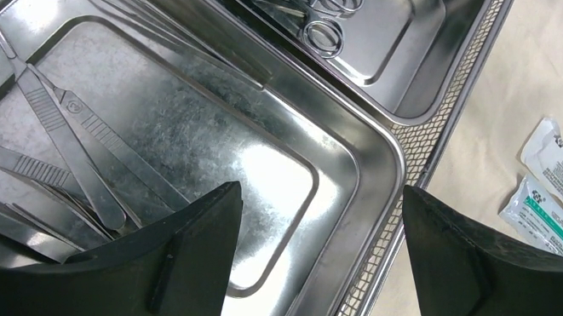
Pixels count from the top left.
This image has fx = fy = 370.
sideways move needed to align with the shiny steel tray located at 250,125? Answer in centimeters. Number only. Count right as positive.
-4.6
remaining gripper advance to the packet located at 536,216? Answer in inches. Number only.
3.1
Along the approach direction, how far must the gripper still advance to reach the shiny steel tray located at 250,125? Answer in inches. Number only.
3.1
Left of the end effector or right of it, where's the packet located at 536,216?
right
